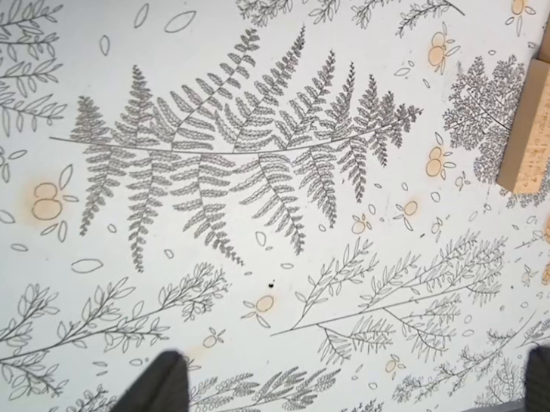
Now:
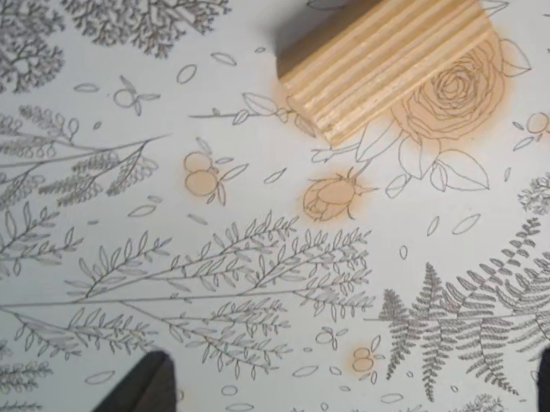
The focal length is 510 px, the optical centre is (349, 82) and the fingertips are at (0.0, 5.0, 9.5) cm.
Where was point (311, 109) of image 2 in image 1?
out of view
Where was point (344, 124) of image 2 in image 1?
out of view
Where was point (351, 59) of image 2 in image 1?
out of view
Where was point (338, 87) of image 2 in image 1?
out of view
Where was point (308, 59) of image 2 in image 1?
out of view
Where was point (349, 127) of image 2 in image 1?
out of view
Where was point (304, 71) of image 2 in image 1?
out of view
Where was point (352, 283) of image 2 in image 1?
[34, 79]
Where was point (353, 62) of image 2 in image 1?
out of view
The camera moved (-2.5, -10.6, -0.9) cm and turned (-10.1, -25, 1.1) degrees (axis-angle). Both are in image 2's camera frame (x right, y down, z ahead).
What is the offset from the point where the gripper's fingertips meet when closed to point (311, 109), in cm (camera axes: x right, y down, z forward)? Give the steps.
In image 1: out of view, so can't triangulate
Estimated depth: about 15.2 cm
Right of the camera = (x - centre x) * depth / focal length = (311 - 349) * 15.2 / 510 = -1.1 cm
Down from the camera = (y - centre y) * depth / focal length = (109 - 82) * 15.2 / 510 = 0.8 cm
Offset = (right, down, depth) - fingertips = (-1.1, 0.8, 15.2) - (0.0, 5.0, 9.5) = (-1.1, -4.2, 5.7) cm
Between the fingers? no
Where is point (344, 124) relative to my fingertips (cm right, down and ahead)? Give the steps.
In image 1: out of view, so can't triangulate
Estimated depth: about 15.6 cm
Right of the camera = (x - centre x) * depth / focal length = (344 - 349) * 15.6 / 510 = -0.2 cm
Down from the camera = (y - centre y) * depth / focal length = (124 - 82) * 15.6 / 510 = 1.3 cm
Offset = (right, down, depth) - fingertips = (-0.2, 1.3, 15.6) - (0.0, 5.0, 9.5) = (-0.2, -3.7, 6.1) cm
Between the fingers? no
